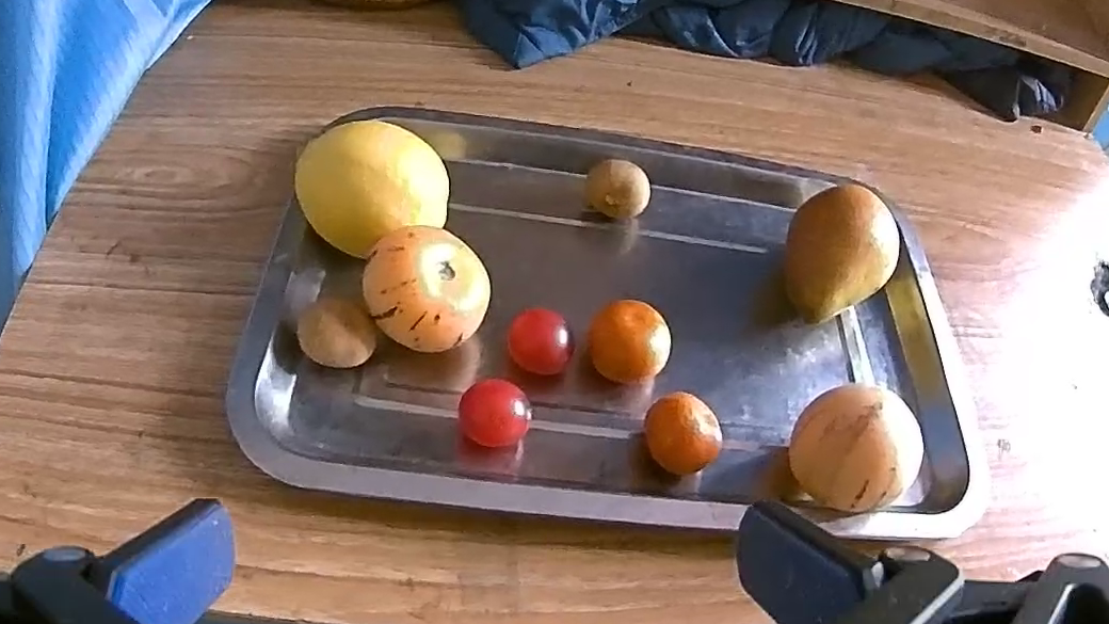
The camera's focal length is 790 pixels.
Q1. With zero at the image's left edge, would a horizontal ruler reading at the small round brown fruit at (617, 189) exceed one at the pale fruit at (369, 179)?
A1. yes

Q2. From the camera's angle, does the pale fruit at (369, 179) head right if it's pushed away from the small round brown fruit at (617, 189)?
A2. no

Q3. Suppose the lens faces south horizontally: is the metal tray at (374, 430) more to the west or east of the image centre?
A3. east

